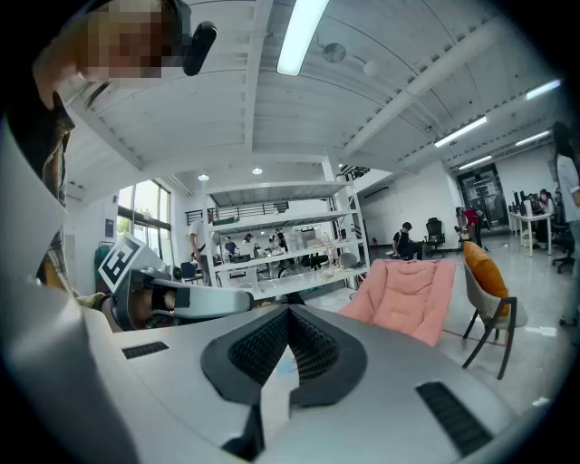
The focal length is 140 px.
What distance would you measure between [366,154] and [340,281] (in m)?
2.98

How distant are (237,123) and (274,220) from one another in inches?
60.94

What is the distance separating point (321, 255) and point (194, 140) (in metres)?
3.22

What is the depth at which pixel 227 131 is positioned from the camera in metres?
1.67

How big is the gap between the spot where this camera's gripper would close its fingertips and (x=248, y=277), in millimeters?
1496

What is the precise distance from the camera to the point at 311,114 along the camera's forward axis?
5.310 feet

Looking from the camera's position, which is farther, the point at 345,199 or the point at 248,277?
the point at 345,199

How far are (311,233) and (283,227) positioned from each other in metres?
0.53

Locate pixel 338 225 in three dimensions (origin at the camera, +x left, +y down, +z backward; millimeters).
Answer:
(-851, -197, -2334)

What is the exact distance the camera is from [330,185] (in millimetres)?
1822

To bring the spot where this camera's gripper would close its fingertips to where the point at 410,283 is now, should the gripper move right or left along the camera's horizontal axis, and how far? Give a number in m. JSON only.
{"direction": "right", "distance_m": 0.827}

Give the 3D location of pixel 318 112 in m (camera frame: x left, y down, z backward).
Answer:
(-0.417, -1.821, -1.591)

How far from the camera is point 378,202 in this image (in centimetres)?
484.7

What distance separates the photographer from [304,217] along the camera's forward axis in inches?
64.85

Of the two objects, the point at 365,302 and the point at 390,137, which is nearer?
the point at 365,302

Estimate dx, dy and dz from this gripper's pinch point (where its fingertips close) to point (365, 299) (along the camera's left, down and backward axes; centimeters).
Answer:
(-57.8, 42.5, -80.2)

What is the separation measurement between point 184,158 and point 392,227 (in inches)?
247.24

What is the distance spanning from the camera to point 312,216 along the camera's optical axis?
167.3 cm

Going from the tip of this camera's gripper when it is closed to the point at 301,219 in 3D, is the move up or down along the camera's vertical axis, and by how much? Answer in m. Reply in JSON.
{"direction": "up", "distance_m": 0.267}

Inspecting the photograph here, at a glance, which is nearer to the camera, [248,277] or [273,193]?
[248,277]

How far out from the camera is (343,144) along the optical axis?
240.5 centimetres

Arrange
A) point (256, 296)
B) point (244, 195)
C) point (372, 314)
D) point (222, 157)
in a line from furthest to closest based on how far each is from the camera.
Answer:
point (222, 157), point (244, 195), point (256, 296), point (372, 314)

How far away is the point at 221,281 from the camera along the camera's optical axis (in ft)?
4.58

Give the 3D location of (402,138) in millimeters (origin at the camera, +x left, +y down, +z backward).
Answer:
(-2431, -2123, -2073)

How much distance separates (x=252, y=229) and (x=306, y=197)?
1.04 m

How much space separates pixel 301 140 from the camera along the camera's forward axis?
7.255 ft

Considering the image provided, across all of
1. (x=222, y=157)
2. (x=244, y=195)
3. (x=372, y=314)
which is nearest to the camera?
(x=372, y=314)
